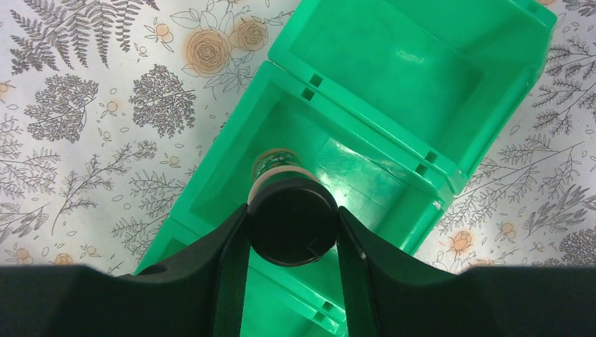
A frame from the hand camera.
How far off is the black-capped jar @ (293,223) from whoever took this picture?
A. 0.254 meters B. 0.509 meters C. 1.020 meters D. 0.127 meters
D.
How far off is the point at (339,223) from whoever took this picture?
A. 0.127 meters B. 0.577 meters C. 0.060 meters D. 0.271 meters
A.
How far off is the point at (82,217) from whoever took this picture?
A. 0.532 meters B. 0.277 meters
B.
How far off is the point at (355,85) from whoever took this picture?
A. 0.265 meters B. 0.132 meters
A.
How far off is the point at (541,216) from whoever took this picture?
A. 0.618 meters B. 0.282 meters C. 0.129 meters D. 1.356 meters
B.
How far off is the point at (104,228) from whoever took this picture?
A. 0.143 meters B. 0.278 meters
B.
